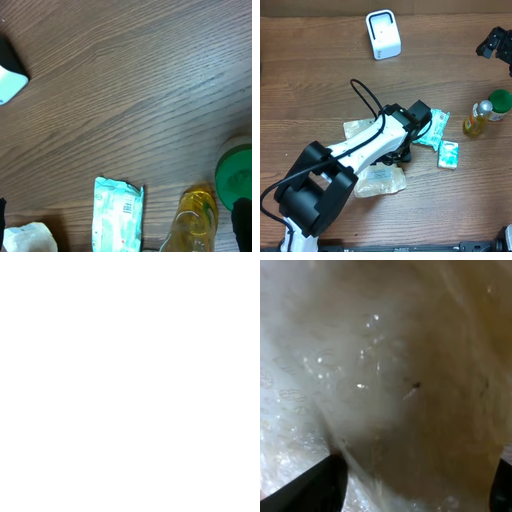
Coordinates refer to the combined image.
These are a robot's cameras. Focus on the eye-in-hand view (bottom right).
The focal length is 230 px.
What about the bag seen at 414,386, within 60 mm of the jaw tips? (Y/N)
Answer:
Y.
